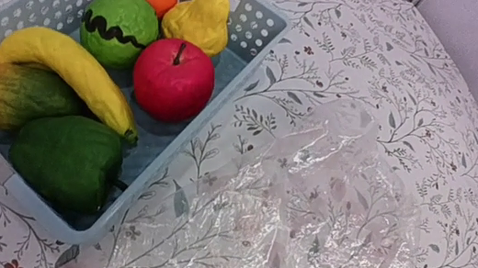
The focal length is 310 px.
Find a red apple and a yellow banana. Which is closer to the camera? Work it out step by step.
Red apple: at (173, 70), depth ≈ 25.3 cm
Yellow banana: at (42, 45), depth ≈ 22.5 cm
Compare the depths: 22.5 < 25.3
Answer: yellow banana
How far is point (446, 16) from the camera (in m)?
0.616
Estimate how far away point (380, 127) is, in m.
0.394
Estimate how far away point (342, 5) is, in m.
0.513
